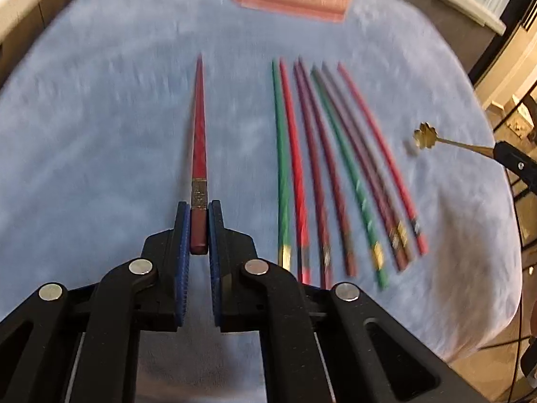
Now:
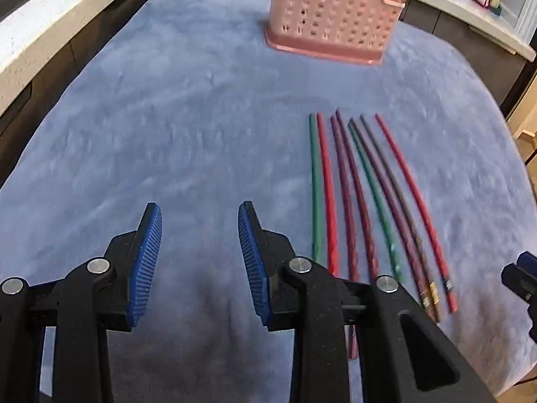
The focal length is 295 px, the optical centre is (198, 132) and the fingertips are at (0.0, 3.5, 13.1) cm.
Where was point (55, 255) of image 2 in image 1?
[28, 200]
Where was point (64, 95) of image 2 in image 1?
[33, 49]
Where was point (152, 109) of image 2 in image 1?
[120, 57]
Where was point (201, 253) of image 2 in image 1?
[170, 187]
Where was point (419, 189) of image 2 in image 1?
[383, 134]
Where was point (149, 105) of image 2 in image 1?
[117, 54]
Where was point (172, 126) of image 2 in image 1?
[139, 72]
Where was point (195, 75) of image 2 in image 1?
[162, 26]
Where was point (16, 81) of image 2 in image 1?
out of view
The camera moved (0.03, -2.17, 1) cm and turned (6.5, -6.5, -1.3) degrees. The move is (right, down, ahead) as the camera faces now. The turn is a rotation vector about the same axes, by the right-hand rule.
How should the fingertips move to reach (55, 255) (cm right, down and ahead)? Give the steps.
Same point in image 1: (28, 200)
Lens distortion: too large to triangulate
Depth by eye ≈ 19.4 cm
Right of the camera ≈ -11.0 cm
Down from the camera ≈ 9.4 cm
Offset = (right, down, depth) - fingertips = (-11.0, 9.4, 19.4) - (0.0, 3.5, 13.1) = (-11.0, 5.9, 6.3) cm
Between the fingers? no
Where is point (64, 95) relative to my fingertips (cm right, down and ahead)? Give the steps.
Same point in image 1: (33, 49)
Lens distortion: too large to triangulate
Depth by eye ≈ 31.2 cm
Right of the camera ≈ -15.4 cm
Down from the camera ≈ -4.3 cm
Offset = (right, down, depth) - fingertips = (-15.4, -4.3, 31.2) - (0.0, 3.5, 13.1) = (-15.4, -7.8, 18.1) cm
Between the fingers? no
